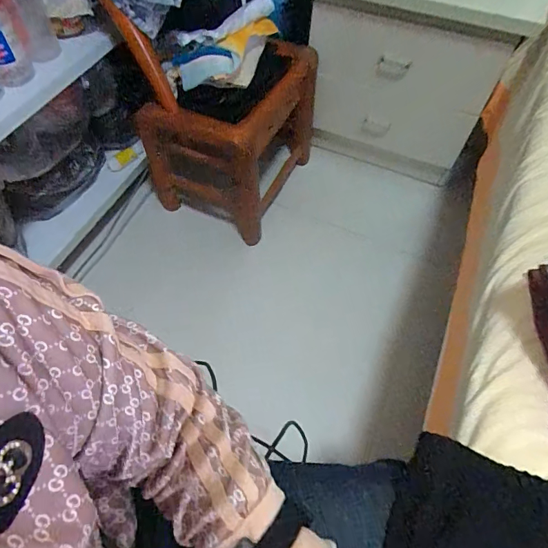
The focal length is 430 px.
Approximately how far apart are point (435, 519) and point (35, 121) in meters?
0.93

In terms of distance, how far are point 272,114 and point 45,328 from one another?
0.91m

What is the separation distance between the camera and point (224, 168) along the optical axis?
1.03 metres

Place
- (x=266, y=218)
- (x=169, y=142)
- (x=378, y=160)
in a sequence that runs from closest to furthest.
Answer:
(x=169, y=142)
(x=378, y=160)
(x=266, y=218)

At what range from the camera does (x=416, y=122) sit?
1.17 metres

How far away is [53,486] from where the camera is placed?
178 mm

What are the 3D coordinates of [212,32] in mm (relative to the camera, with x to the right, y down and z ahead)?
(-116, -452, 775)

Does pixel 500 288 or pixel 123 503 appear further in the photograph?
pixel 500 288

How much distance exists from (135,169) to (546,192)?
892 millimetres

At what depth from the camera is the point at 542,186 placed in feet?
2.07

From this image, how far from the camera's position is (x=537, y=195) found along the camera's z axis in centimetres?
62.4

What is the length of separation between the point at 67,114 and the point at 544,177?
91.2 centimetres

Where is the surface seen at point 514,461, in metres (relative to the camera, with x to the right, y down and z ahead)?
(0.224, 0.174, 0.440)

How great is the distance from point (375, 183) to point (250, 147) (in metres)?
0.51

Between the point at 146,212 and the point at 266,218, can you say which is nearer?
the point at 146,212

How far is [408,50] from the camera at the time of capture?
1007 mm

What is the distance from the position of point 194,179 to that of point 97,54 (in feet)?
1.17

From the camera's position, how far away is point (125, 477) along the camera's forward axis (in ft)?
0.93

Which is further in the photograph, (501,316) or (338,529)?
(501,316)

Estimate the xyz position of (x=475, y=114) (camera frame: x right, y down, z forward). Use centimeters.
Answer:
(49.4, -39.6, 108.8)

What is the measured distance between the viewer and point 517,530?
405 millimetres

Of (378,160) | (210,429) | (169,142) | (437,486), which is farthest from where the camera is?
(378,160)

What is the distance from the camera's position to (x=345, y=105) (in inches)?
45.76
